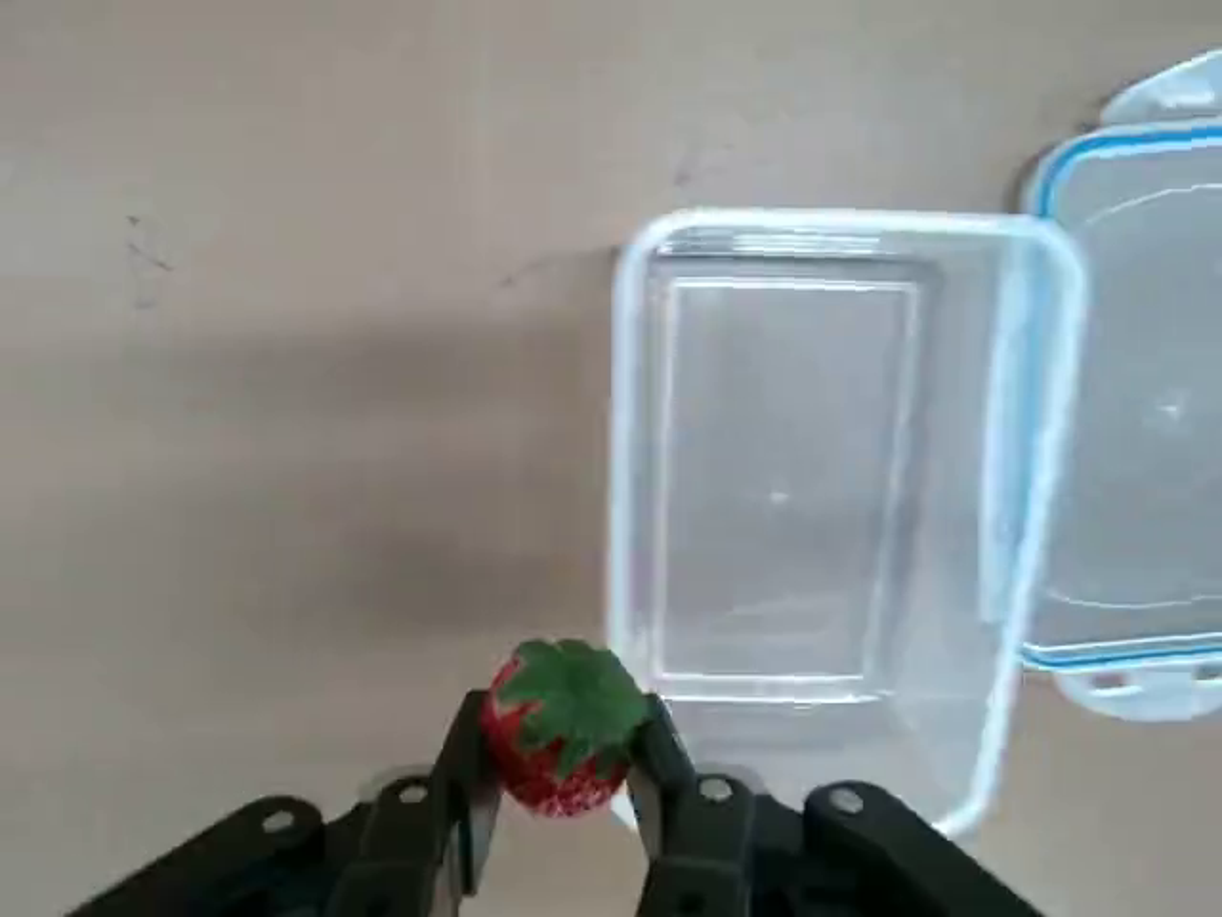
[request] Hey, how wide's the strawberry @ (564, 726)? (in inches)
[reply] 1.1 in.
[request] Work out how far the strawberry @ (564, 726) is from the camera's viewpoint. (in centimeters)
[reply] 13.2 cm.
